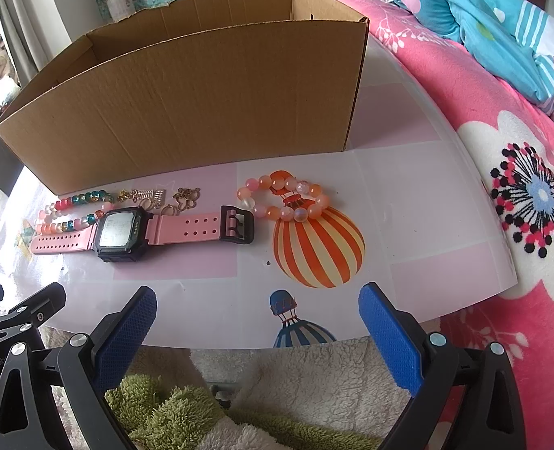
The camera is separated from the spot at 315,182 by 16.7 centimeters.
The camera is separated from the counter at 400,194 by 16.0 centimeters.
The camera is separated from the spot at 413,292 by 12.9 centimeters.
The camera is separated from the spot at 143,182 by 17.7 centimeters.
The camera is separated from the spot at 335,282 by 13.7 centimeters.
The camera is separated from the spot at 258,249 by 14.9 centimeters.
